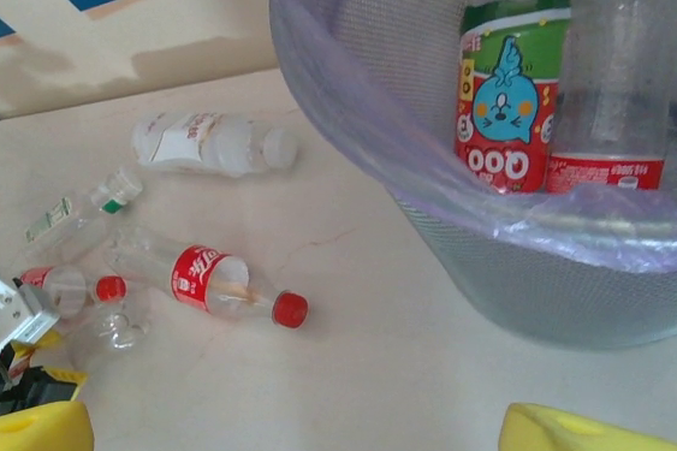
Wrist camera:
Prompt: On which side of the multicoloured-label bottle seen at 508,89 does the gripper appear in the picture, right or left?
a) right b) left
Response: b)

Prompt: Is the multicoloured-label bottle seen at 508,89 on the right-hand or left-hand side of the red-label bottle seen at 214,284 in this picture?
a) left b) right
Response: b)

Prompt: left or right: which way does the multicoloured-label bottle seen at 508,89 go to reach the whitish-label bottle seen at 208,143?
a) right b) left
Response: b)

Prompt: I need the gripper to get closer to the multicoloured-label bottle seen at 508,89. In the image, should it go down or up?
a) down b) up
Response: b)

Prompt: Starting from the multicoloured-label bottle seen at 508,89, which way in the image do you go to reach the red-label bottle seen at 214,284: up or down?
a) down b) up
Response: a)

Prompt: To put the red-label bottle seen at 214,284 at the whitish-label bottle seen at 208,143, which way in the frame must it move? Choose up or down.
a) down b) up
Response: b)

Prompt: To be at the red-label bottle seen at 214,284, must the multicoloured-label bottle seen at 508,89 go farther from the camera or closer to it?
a) farther b) closer
Response: a)

Prompt: Hey, can you tell me whether the whitish-label bottle seen at 208,143 is closer to the camera or farther from it than the multicoloured-label bottle seen at 508,89?
a) closer b) farther
Response: b)

